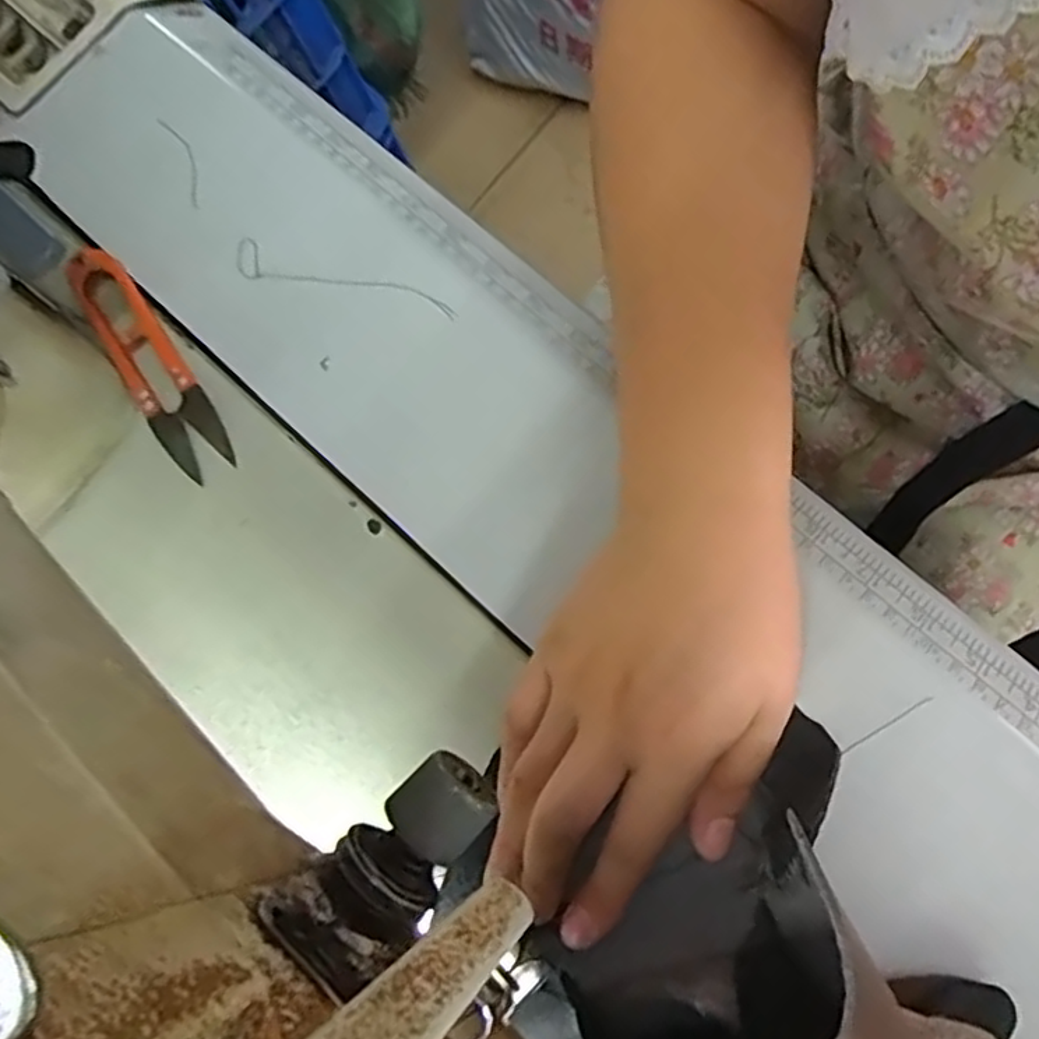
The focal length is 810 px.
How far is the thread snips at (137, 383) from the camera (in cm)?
33.5
